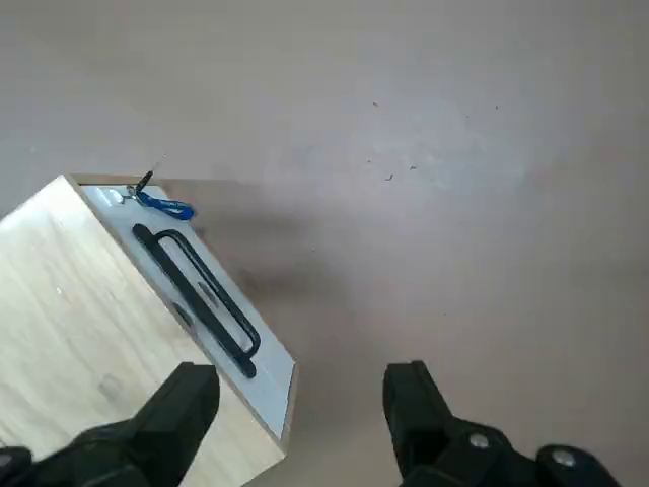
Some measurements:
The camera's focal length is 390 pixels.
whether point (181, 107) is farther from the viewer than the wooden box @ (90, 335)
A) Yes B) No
A) Yes

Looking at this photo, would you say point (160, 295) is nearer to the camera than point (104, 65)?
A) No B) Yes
B) Yes

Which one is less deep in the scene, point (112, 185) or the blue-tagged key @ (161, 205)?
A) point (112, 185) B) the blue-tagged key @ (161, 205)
A) point (112, 185)

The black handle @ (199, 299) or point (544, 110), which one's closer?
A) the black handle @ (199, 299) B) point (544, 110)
A) the black handle @ (199, 299)

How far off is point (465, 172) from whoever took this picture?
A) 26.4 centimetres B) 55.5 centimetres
B) 55.5 centimetres

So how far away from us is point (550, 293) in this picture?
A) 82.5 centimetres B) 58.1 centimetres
B) 58.1 centimetres

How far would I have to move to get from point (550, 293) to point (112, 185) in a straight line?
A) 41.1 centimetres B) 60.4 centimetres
B) 60.4 centimetres

